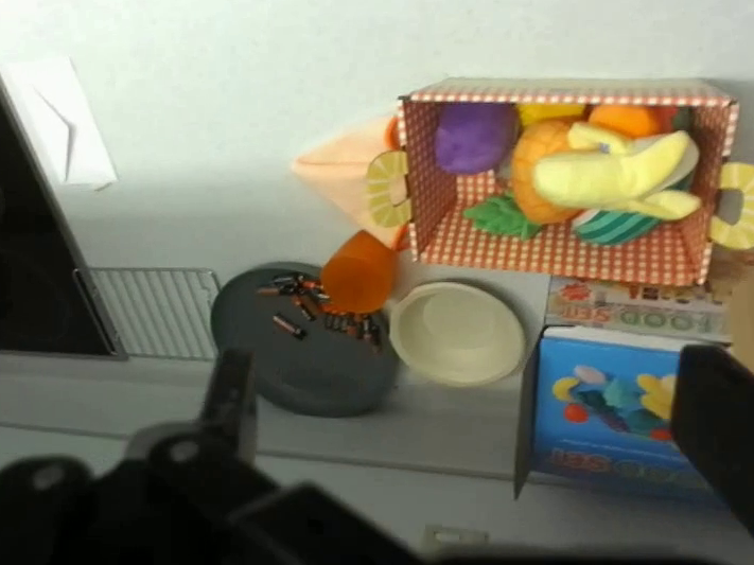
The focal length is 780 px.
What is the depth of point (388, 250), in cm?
86.9
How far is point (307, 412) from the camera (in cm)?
106.7
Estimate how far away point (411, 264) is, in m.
0.899
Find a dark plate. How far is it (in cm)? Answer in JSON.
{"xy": [308, 369], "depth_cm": 104.5}
